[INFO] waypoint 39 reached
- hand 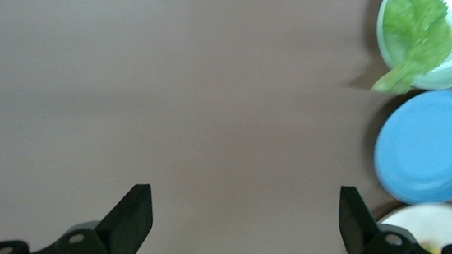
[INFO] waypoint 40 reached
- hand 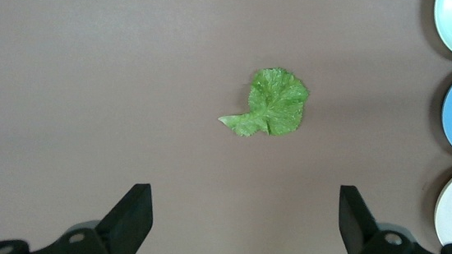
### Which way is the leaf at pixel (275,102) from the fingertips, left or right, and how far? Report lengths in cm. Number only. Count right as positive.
2.8

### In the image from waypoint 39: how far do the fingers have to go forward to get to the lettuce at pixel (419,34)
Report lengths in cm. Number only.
32.3

